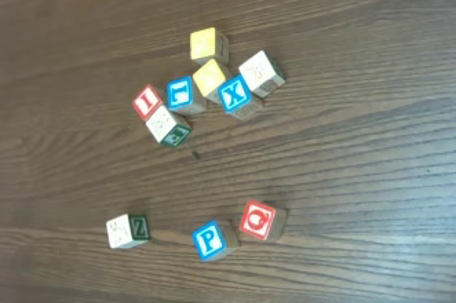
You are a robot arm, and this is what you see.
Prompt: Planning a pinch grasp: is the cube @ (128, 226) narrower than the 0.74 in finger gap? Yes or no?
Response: No.

